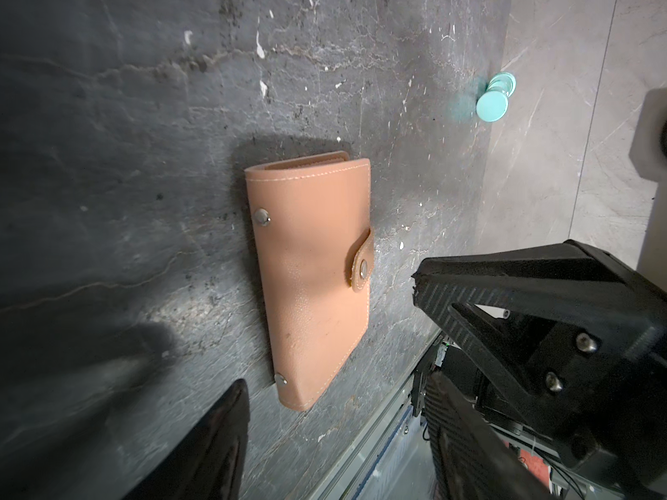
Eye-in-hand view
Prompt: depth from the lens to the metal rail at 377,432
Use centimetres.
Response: 29.6

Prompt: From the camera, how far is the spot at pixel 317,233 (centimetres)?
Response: 12.0

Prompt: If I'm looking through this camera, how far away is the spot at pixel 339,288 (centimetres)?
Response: 14.3

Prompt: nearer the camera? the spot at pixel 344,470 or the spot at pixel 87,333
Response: spot at pixel 87,333

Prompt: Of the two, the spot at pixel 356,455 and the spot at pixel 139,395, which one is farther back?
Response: spot at pixel 356,455

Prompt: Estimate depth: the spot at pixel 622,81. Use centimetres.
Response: 51.8

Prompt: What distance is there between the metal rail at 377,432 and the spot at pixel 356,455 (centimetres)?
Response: 4.4

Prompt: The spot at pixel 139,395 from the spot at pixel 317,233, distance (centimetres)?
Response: 8.0

